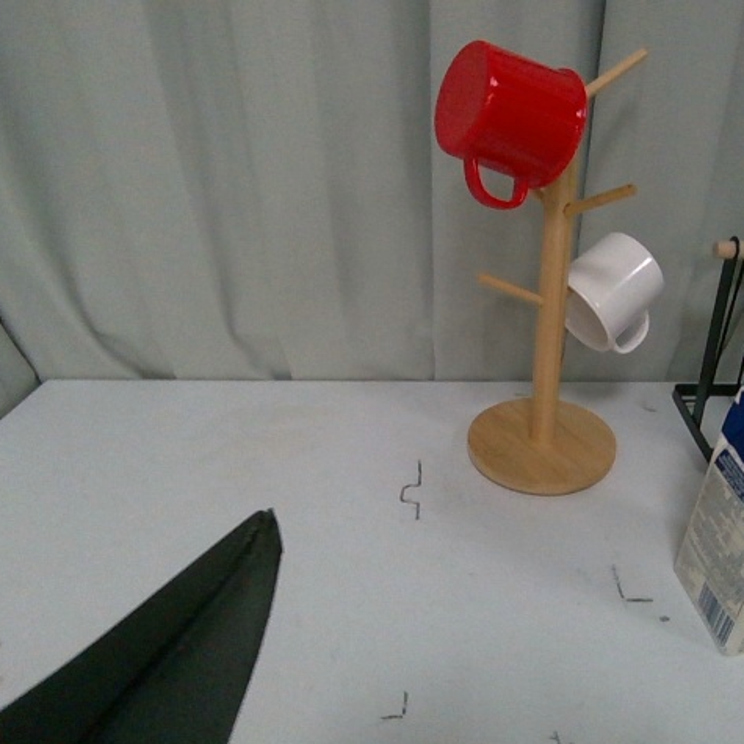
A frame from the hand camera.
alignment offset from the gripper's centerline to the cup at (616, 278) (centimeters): right: 10.4, down: 9.4
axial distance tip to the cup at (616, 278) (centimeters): 36.4
